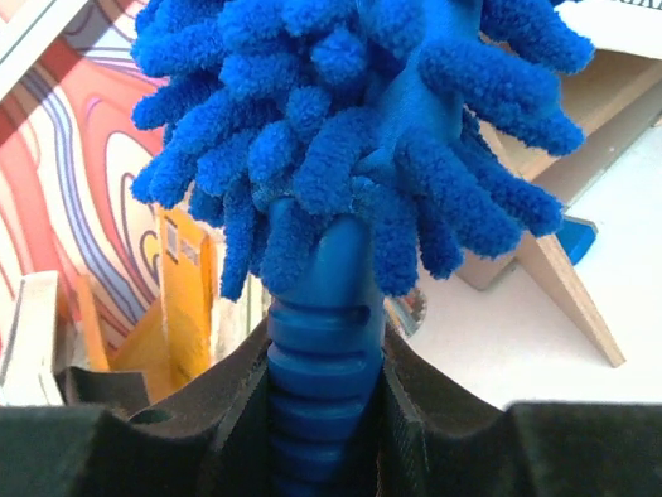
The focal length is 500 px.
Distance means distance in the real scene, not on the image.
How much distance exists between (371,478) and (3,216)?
52.2 centimetres

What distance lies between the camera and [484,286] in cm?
53.3

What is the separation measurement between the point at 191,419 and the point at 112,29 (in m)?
0.51

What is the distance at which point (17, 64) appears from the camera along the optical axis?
1.382 feet

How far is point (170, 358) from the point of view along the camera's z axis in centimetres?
52.1

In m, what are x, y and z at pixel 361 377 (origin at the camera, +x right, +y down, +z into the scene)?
(0.006, 0.027, 0.101)

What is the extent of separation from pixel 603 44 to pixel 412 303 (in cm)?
41.3

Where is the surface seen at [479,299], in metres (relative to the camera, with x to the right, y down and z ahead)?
(0.160, 0.055, 0.532)

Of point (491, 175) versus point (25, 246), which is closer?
point (491, 175)

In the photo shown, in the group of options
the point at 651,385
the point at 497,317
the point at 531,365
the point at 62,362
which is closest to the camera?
the point at 62,362

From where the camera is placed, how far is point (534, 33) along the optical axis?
8.8cm

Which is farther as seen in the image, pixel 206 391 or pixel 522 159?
pixel 522 159

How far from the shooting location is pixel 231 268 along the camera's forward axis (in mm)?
109

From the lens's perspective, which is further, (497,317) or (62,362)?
(497,317)

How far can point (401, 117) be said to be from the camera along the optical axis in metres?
0.09

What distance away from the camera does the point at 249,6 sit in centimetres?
8.3

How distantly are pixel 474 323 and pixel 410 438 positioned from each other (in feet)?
1.55

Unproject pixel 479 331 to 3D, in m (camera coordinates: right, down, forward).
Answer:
(0.154, 0.086, 0.510)

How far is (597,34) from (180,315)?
39.2 cm

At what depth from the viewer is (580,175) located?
527mm

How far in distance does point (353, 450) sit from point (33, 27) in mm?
466

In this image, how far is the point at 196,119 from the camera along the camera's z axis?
91 millimetres

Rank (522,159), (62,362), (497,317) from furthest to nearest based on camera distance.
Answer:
(497,317) → (62,362) → (522,159)
